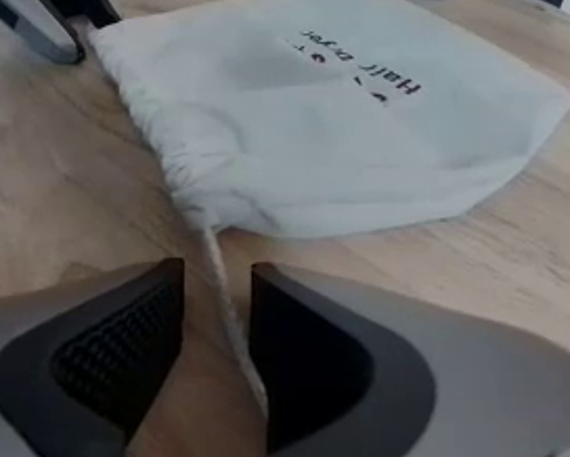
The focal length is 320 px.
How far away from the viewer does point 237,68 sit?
16.9 cm

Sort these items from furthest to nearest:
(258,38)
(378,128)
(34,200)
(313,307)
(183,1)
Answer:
1. (183,1)
2. (258,38)
3. (378,128)
4. (34,200)
5. (313,307)

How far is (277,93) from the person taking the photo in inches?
6.27

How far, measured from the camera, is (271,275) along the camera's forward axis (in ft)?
0.365

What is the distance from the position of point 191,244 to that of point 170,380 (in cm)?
5.6

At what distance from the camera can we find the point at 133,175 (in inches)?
5.71

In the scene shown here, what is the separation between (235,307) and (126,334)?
4.1 centimetres

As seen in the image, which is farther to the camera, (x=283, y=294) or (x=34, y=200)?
(x=34, y=200)

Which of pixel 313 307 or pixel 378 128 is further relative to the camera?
pixel 378 128

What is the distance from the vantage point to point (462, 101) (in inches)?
7.33

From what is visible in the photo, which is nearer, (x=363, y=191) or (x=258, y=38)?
(x=363, y=191)

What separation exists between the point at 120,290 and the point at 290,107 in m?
0.116

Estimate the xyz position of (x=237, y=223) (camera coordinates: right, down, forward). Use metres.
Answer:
(-0.020, -0.002, 0.138)

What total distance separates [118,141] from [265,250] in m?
0.099

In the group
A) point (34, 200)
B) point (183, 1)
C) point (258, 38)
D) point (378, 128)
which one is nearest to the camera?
point (34, 200)

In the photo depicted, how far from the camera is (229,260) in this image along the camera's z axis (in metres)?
0.139

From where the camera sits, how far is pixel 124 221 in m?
0.132

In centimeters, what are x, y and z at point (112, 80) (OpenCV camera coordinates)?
(-12.0, -9.6, 18.1)

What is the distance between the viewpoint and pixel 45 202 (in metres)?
0.131

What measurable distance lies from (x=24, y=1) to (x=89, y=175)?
5.85 inches

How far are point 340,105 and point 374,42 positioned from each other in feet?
0.297

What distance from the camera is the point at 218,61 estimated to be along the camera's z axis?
171mm

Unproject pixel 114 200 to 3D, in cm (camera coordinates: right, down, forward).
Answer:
(-7.9, -1.0, 13.6)
